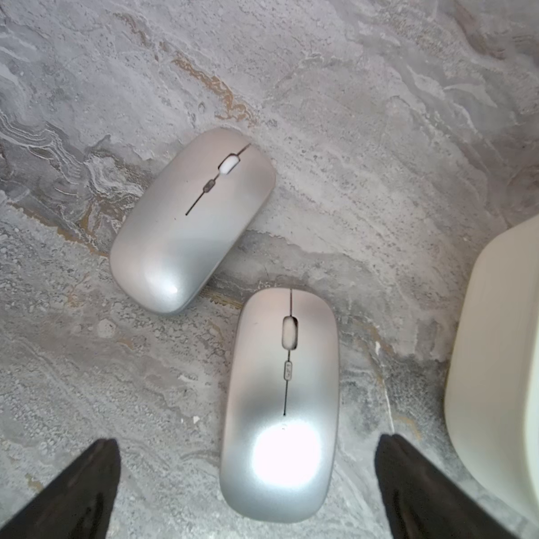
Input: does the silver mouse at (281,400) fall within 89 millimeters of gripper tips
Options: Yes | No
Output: Yes
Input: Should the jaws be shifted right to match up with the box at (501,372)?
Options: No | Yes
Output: Yes
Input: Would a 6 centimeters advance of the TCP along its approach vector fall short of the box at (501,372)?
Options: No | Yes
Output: No
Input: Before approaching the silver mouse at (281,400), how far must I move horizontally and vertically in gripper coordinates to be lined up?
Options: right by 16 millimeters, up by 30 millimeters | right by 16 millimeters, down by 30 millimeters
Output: right by 16 millimeters, down by 30 millimeters
